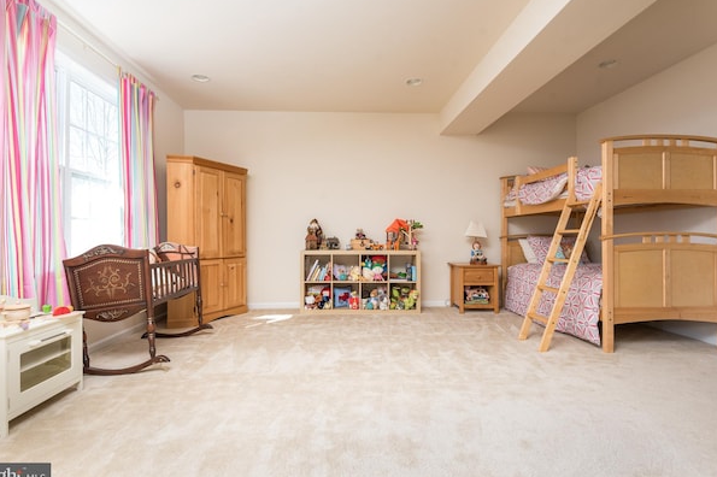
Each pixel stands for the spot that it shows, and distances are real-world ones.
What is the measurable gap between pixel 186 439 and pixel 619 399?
2.24 meters

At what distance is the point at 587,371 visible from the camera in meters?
2.36

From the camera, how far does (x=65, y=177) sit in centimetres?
252

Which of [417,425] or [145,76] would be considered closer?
[417,425]

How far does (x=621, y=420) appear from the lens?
5.70 ft

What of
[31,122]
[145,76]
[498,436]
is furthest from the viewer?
[145,76]

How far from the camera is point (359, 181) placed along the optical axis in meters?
4.53

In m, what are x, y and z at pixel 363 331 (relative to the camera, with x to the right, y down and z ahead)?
(0.04, 0.89, 3.36)

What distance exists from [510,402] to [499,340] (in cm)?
123

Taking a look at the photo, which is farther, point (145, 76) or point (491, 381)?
point (145, 76)

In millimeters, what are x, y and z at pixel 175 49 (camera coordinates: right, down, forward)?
(-1562, -1608, 2946)

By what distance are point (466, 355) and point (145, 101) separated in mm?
3650

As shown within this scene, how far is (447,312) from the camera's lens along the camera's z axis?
4.17 metres

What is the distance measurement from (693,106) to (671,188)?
1105 millimetres

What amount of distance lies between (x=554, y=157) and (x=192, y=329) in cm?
483

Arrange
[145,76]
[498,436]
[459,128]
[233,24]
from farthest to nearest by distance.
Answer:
[459,128]
[145,76]
[233,24]
[498,436]

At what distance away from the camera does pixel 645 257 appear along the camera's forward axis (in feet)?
9.19

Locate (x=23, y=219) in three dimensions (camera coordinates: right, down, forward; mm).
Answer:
(-1945, -108, 2006)

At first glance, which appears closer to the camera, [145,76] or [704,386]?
[704,386]

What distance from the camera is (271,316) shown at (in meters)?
4.00

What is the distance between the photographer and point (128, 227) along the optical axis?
2999 millimetres

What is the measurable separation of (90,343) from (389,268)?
3.02m

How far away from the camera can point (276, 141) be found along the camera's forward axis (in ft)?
14.6
